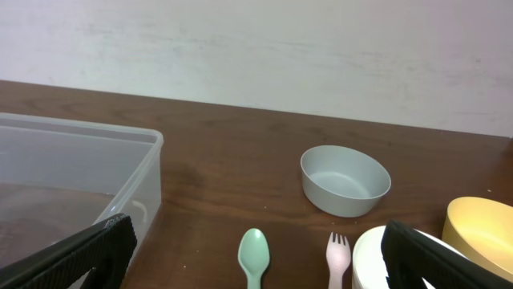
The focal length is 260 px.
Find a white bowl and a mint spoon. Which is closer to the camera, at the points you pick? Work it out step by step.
White bowl: pixel (346, 179), depth ≈ 40.4 cm
Mint spoon: pixel (253, 248), depth ≈ 27.6 cm
Comparison: 27.6 < 40.4
Closer to the camera: mint spoon
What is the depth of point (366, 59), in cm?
52.7
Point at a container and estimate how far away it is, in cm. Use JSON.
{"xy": [81, 167], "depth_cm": 31.8}
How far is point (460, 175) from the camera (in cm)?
44.6
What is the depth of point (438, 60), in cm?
51.8
